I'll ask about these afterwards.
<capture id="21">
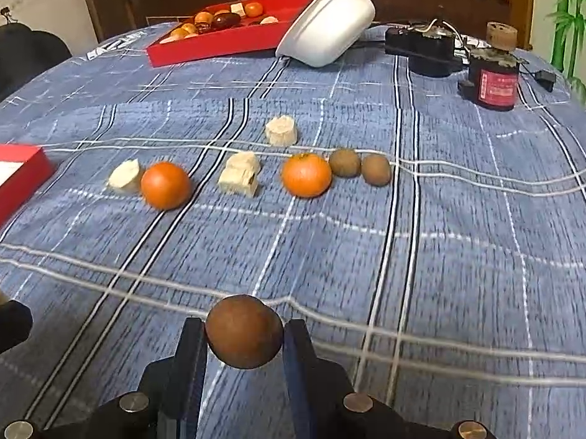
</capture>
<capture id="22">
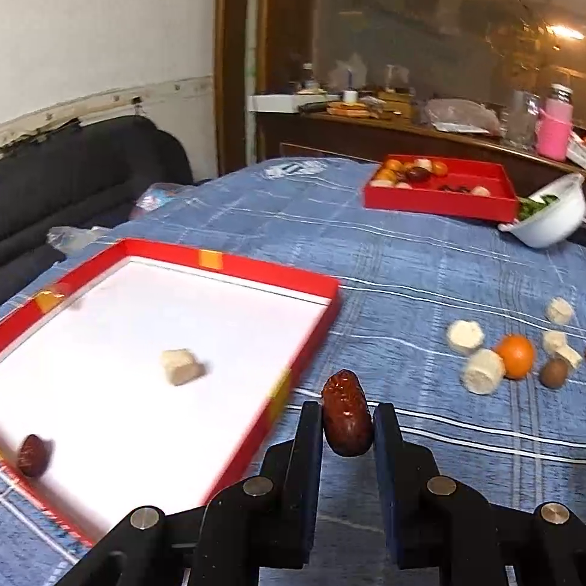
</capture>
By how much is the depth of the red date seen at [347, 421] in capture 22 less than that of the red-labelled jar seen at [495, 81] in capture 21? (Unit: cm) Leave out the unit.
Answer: 18.2
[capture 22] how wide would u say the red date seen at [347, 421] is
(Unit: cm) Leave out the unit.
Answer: 1.5
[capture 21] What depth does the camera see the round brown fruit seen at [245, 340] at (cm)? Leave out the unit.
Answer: 10.5
